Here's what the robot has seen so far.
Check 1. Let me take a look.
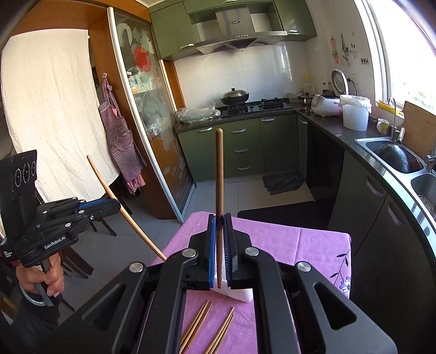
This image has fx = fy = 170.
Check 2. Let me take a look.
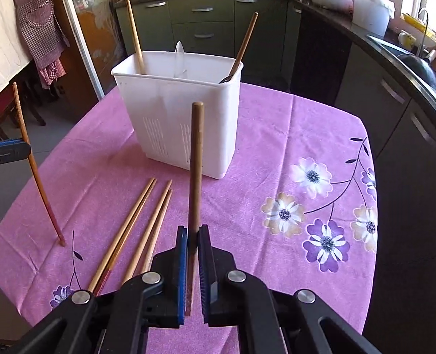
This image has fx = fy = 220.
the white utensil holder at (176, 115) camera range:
23.9 cm
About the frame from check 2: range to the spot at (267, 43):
151.4 cm
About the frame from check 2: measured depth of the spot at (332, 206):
29.3 cm
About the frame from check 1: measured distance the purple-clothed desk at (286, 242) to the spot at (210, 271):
45.6 cm
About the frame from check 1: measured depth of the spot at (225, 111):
181.8 cm
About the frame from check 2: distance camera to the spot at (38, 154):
131.8 cm
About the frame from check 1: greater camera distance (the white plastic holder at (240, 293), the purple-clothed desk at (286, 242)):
the purple-clothed desk
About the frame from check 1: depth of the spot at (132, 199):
223.2 cm
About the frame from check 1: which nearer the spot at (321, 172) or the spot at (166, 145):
the spot at (321, 172)
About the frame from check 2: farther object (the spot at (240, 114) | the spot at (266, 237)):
the spot at (240, 114)
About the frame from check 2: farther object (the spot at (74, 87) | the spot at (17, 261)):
the spot at (74, 87)
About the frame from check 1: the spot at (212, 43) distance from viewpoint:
123.5 cm
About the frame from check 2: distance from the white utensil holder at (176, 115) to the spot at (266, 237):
18.1 cm
